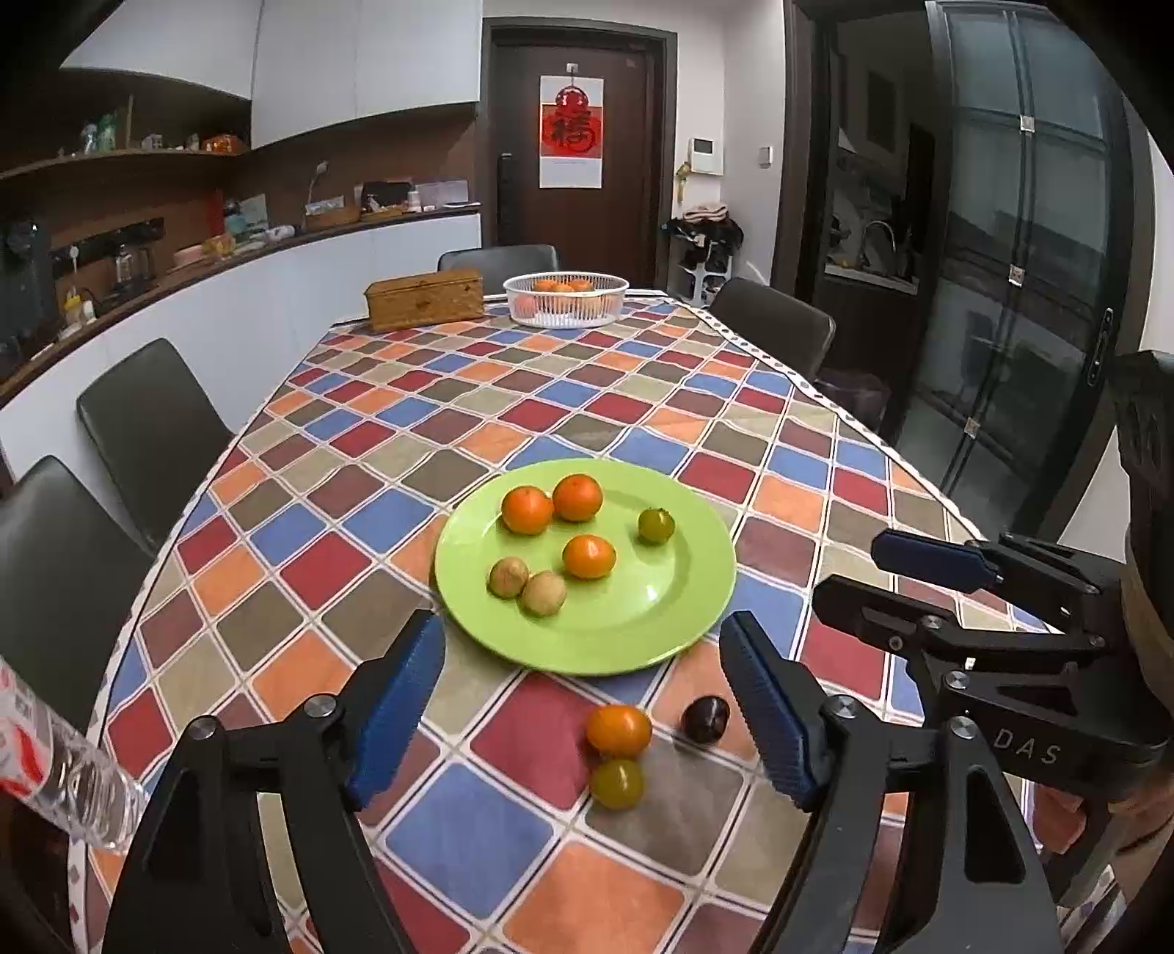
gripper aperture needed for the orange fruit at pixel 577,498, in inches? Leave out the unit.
1.6
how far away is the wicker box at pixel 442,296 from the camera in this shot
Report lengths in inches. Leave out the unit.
33.4
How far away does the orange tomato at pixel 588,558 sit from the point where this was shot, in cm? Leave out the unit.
30.7
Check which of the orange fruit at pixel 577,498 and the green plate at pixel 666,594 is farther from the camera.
orange fruit
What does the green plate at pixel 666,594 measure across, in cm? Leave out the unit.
21.5
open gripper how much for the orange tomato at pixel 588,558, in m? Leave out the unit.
0.037
